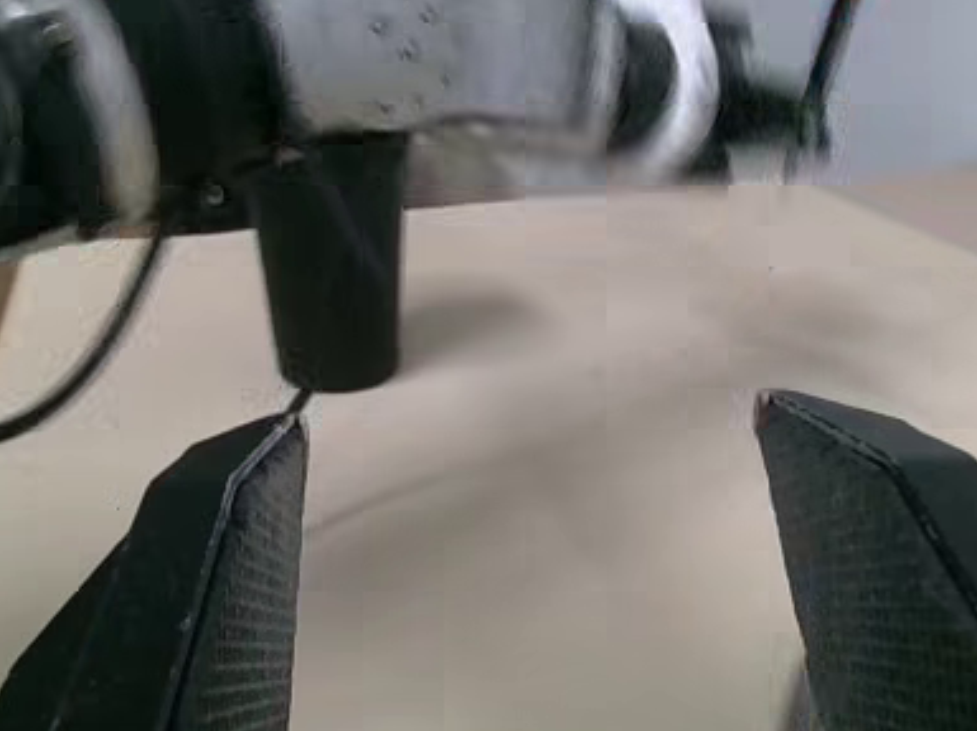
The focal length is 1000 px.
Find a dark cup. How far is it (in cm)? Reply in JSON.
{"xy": [328, 209], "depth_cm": 41.3}
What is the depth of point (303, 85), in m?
0.259
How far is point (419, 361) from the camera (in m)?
0.488
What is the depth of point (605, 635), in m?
0.304
